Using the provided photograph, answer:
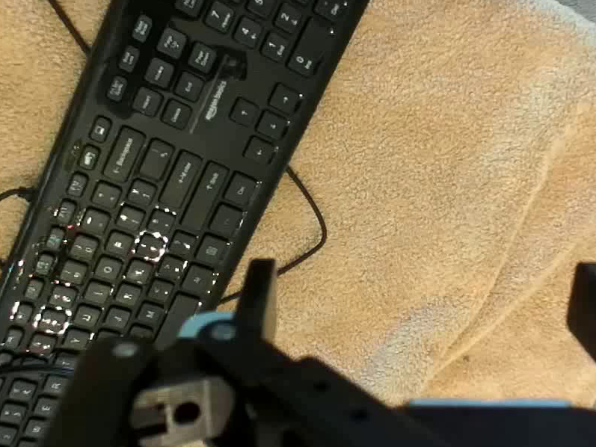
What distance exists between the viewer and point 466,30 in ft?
1.238

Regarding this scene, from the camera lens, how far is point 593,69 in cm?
41.0

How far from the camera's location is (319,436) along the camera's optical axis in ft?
0.268

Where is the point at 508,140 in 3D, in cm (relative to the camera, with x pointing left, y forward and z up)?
(-16.2, 41.6, 6.4)

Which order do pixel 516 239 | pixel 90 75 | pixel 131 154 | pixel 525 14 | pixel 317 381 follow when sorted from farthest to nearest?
pixel 516 239 > pixel 525 14 > pixel 131 154 > pixel 90 75 > pixel 317 381

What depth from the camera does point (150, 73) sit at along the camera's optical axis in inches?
13.00

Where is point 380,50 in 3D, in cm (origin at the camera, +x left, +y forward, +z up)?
(-5.6, 37.1, 11.8)

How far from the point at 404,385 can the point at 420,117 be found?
0.227 meters

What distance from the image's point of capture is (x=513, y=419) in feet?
0.299

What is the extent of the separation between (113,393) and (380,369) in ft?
1.295

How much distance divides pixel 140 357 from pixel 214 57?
263 mm

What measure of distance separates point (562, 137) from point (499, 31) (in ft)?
0.344

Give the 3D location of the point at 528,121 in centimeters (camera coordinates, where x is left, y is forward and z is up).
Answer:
(-17.6, 41.4, 7.8)

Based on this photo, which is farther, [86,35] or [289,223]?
[289,223]

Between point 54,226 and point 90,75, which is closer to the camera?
point 90,75

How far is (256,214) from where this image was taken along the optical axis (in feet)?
1.268

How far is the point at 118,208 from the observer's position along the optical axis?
35.9cm

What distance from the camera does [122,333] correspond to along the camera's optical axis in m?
0.392

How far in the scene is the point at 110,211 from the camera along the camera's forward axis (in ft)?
1.177

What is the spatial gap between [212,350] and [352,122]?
299 millimetres

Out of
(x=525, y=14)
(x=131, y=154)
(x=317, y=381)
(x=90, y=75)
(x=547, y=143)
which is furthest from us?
(x=547, y=143)

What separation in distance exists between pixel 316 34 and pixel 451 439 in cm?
30.2

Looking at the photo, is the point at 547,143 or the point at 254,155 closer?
the point at 254,155
